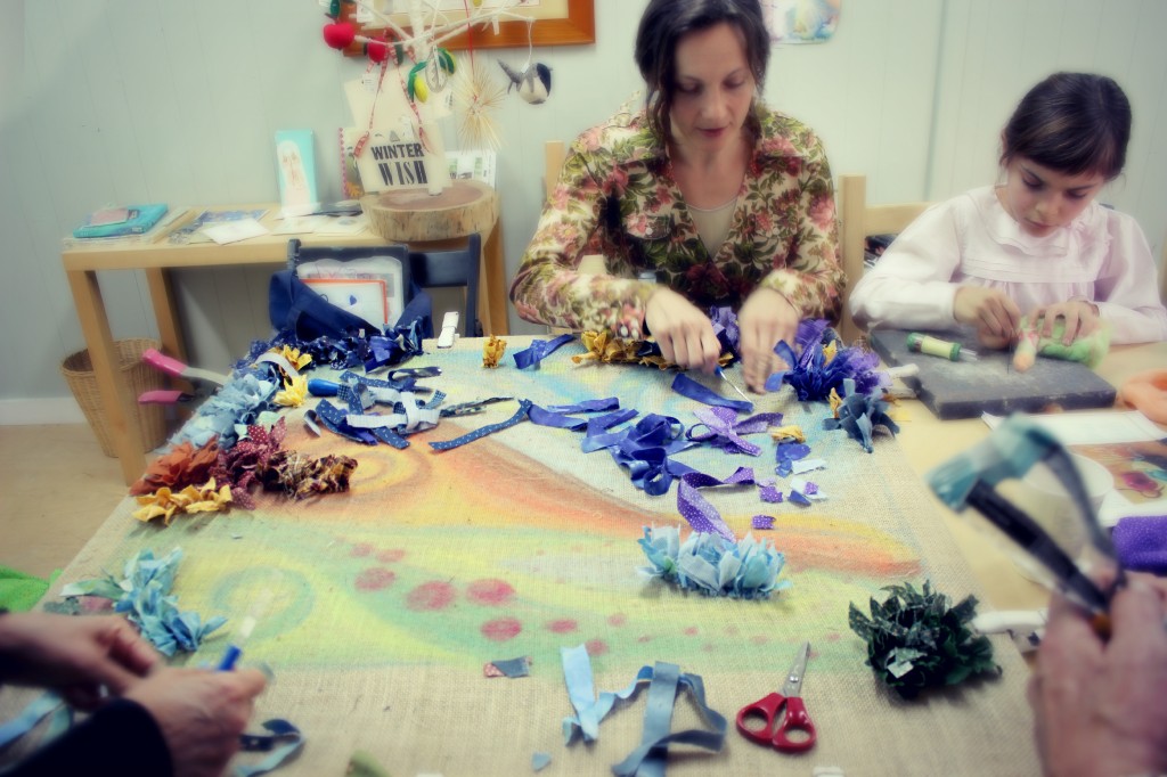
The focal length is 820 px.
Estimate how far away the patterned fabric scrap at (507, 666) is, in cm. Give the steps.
Opposite edges: (483, 672), (531, 666)
True size across the line of sight ≈ 4.2 cm
Size in pixels = √((531 - 483)² + (672 - 666)²) = 48 px
Depth = focal length × true size / size in pixels = 820 × 4.2 / 48 = 71.8 cm
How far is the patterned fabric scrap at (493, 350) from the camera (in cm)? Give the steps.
Opposite edges: (494, 335), (494, 368)
True size across the line of sight ≈ 5.4 cm
Size in pixels = 368 - 335 = 33 px
Depth = focal length × true size / size in pixels = 820 × 5.4 / 33 = 134.2 cm
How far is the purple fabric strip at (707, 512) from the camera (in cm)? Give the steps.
Opposite edges: (678, 484), (755, 484)
True size across the line of sight ≈ 8.8 cm
Size in pixels = 755 - 678 = 77 px
Depth = focal length × true size / size in pixels = 820 × 8.8 / 77 = 93.7 cm
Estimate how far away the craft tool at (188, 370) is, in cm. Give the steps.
Opposite edges: (142, 354), (225, 384)
True size across the line of sight ≈ 13.7 cm
Size in pixels = √((225 - 142)² + (384 - 354)²) = 88 px
Depth = focal length × true size / size in pixels = 820 × 13.7 / 88 = 127.7 cm
